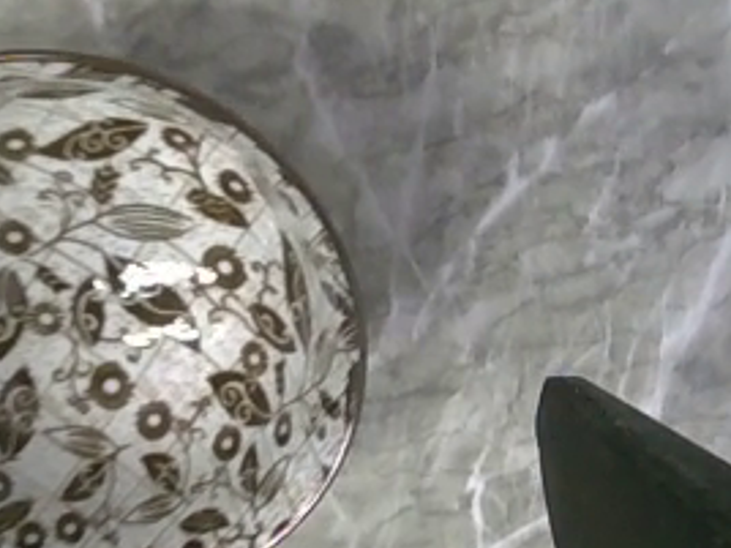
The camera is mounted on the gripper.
**Question:** Estimate, in the real 3D scene, the distance from the point at (497, 448) to the point at (178, 162). Write numbers in words.
**Answer:** Eleven centimetres

**Question:** Estimate the camera's range to the point at (396, 309). Write numbers in words.
**Answer:** Twenty-six centimetres

**Question:** Quick check: how far is the point at (396, 309) from the point at (25, 377)? Write numbers in words.
**Answer:** Nine centimetres

**Question:** Is the point at (497, 448) more in the foreground than the point at (178, 162)? Yes or no?
**Answer:** No

**Question:** please estimate depth for the point at (465, 132)
Write numbers in words.
**Answer:** Twenty-five centimetres

